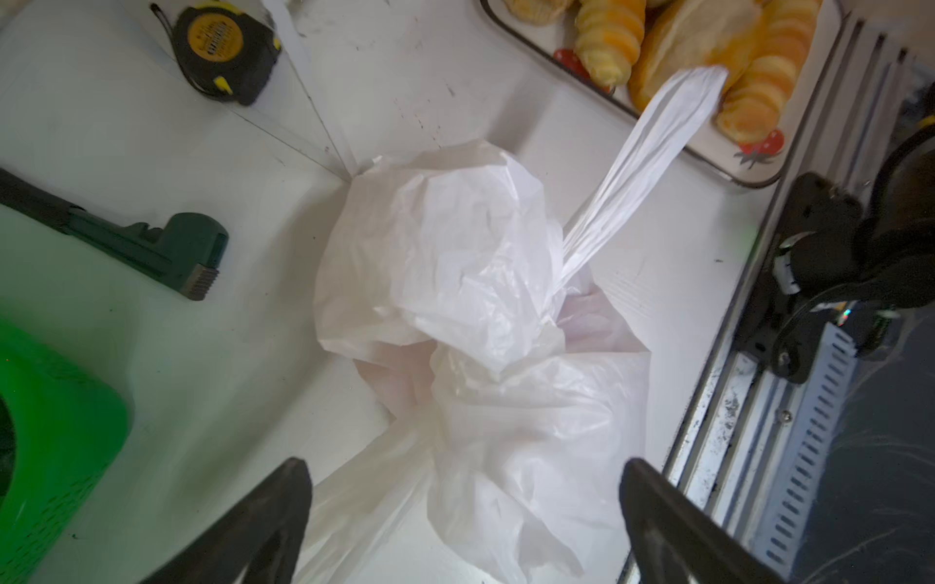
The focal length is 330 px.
(1) Give the two-axis move, ignoring depth, that centers the gripper on the white plastic grocery bag at <456, 253>. Answer in millimetres. Roughly is fine. Use signs: + is right and down.
Solution: (-3, -46)
(2) fingertips to the dark green wrench at <167, 253> under 200 mm?
Solution: No.
(3) What translation, sideways and vertical only, points the jaws at the tape measure at <223, 50>? Answer in millimetres. Roughly is fine. Positive means right and down.
Solution: (-199, -135)
(4) gripper pushed 700 mm where it points... still short of the tape measure at <223, 50>?
Solution: No.
(5) How far forward must the end effector still travel before its fingertips draw level with the white plastic grocery bag at <456, 253>? Answer in millimetres. Roughly is fine.
Solution: 50
